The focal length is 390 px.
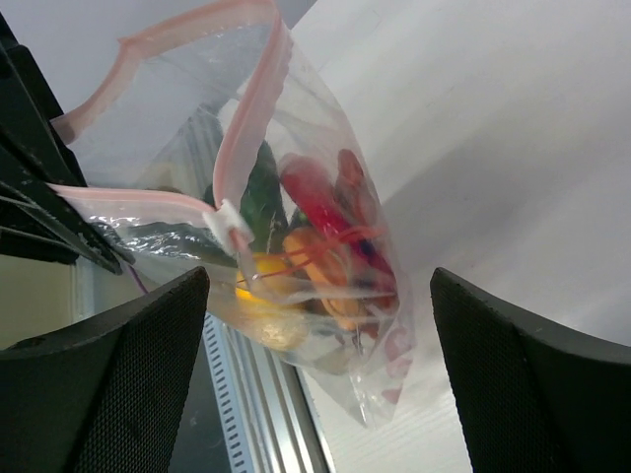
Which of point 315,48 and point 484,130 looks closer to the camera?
point 484,130

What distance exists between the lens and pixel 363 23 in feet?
1.810

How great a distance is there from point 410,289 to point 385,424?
0.139 m

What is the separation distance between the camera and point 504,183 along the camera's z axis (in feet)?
1.227

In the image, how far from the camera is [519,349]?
8.5 cm

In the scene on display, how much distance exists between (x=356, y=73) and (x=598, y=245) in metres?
0.372

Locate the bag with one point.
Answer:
[168, 127]

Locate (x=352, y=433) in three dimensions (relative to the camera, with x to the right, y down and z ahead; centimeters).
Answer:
(3.5, 20.7, 40.9)

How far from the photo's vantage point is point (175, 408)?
0.120m

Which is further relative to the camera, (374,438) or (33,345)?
(374,438)

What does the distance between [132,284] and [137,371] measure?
30.14 inches

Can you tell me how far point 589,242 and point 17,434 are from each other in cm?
37.7

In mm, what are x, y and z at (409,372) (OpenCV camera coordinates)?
(90, 134, 386)

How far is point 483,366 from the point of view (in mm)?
104

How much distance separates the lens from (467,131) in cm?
41.1

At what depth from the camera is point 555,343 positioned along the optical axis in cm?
8.2

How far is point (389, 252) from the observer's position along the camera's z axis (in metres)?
0.433

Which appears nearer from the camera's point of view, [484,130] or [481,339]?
[481,339]
